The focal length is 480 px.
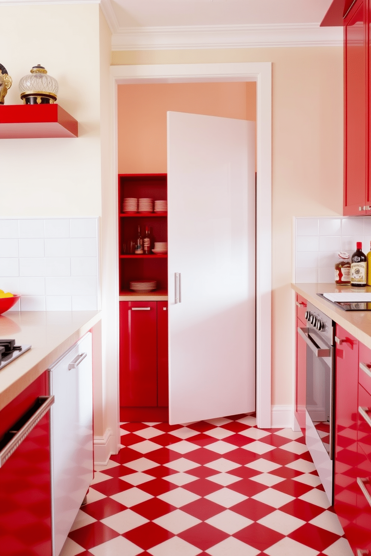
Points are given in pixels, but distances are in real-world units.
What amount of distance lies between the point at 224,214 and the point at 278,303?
0.69 metres

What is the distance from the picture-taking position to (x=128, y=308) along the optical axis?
11.3 feet

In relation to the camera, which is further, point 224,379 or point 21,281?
point 224,379

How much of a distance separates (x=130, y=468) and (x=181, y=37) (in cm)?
260

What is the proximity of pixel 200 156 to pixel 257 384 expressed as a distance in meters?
1.56

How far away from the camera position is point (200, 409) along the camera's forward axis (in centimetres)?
327

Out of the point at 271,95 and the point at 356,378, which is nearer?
the point at 356,378

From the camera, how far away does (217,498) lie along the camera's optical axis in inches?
93.0

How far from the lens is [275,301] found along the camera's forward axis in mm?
3184

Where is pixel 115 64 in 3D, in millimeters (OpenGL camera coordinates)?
(-441, 1341, -3033)

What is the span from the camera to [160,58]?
3039 mm

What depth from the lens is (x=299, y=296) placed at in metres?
2.97

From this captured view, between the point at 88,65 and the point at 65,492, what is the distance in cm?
211

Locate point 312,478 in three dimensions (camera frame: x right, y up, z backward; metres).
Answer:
(0.67, -1.05, -2.54)

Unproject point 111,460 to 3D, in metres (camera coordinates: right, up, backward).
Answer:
(-0.43, -1.05, -2.80)

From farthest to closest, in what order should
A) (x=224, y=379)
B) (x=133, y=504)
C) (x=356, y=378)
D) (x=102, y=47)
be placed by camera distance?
1. (x=224, y=379)
2. (x=102, y=47)
3. (x=133, y=504)
4. (x=356, y=378)

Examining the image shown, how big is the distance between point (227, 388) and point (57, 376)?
5.97 feet

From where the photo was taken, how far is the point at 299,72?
3078 mm

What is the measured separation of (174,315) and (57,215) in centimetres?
102

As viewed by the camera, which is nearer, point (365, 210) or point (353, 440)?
point (353, 440)

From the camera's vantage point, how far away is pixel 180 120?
3.13 m

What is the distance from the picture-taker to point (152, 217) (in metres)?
4.09

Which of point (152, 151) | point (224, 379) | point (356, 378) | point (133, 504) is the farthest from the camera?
point (152, 151)
